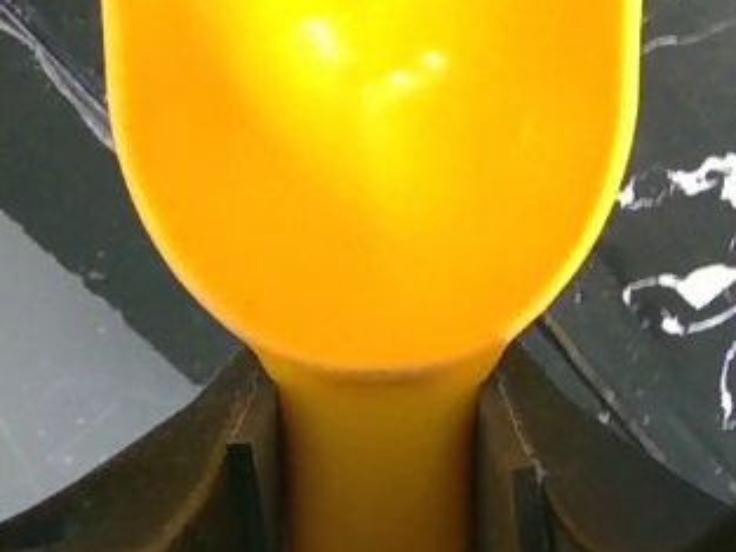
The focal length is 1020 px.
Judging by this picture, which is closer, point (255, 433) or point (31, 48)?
point (255, 433)

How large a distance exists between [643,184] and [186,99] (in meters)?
0.218

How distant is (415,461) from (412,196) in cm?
3.3

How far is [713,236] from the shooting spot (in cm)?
32.2

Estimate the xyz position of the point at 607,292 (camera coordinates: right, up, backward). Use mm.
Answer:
(80, -5, -340)

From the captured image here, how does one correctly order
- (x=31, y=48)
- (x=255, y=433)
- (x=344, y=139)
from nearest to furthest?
(x=255, y=433), (x=344, y=139), (x=31, y=48)

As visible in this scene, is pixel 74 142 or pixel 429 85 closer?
pixel 429 85

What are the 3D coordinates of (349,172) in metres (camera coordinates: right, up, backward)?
(-0.002, 0.013, -0.128)

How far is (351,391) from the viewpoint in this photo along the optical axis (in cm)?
11.5

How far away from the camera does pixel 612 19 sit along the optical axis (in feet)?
0.377

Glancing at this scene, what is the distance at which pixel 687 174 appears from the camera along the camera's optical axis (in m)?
0.308

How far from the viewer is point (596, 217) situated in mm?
117

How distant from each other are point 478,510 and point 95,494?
0.045 metres

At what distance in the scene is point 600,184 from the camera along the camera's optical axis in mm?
117

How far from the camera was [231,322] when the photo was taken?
0.380 feet

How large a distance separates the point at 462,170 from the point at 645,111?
0.186 meters

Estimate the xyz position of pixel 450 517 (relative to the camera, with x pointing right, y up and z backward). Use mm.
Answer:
(10, -28, -121)

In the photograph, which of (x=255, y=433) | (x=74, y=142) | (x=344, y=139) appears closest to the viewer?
(x=255, y=433)

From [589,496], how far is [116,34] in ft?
0.232

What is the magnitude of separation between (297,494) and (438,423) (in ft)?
0.060

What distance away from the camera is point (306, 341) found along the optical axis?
115 millimetres

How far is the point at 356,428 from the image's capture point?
0.381 ft

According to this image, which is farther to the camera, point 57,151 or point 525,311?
point 57,151
